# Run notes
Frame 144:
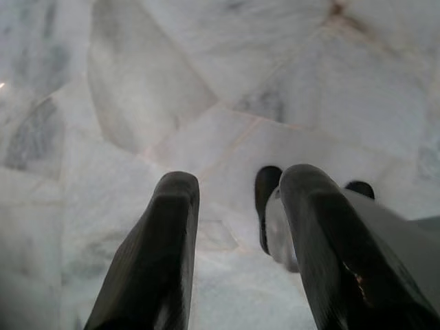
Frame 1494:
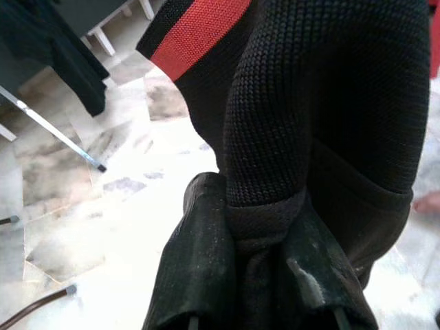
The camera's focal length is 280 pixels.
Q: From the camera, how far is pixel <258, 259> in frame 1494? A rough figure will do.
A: Estimated at 61 mm.
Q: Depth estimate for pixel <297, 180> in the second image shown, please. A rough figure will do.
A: Roughly 61 mm from the viewpoint.
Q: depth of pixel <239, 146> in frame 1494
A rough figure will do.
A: It's 59 mm away.
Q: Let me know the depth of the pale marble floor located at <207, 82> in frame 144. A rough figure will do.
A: The camera is 615 mm from the pale marble floor located at <207, 82> in frame 144.
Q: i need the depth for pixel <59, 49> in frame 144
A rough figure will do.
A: Its depth is about 645 mm.
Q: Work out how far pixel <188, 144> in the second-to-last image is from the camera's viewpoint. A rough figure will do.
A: Somewhere near 626 mm.
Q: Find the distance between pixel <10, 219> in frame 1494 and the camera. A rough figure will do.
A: Estimated at 1108 mm.
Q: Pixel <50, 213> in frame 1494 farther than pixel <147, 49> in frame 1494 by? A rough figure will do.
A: 1019 mm, approximately.
